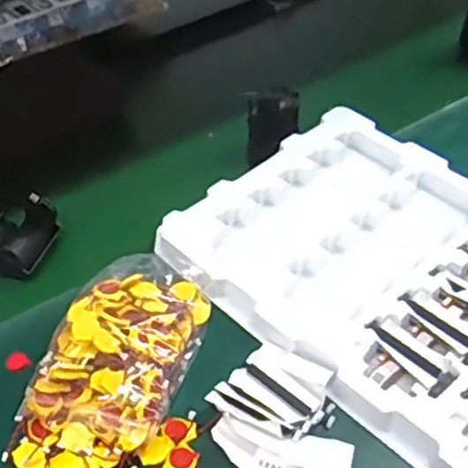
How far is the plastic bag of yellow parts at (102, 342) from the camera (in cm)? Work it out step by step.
Opposite edges: (146, 255), (59, 434)
Actual span ≈ 14.4 cm
Apparent span = √((146 − 59)² + (434 − 255)²) = 199 px
Focal length ≈ 680 px
Depth = focal length × actual span ÷ apparent span = 680 × 14.4 ÷ 199 = 49.2 cm
